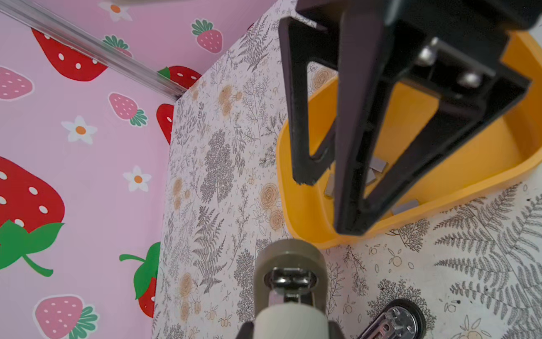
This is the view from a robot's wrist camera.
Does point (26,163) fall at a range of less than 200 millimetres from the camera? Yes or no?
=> No
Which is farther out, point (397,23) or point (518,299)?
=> point (518,299)
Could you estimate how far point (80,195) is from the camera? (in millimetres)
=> 596
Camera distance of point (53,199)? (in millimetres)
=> 564
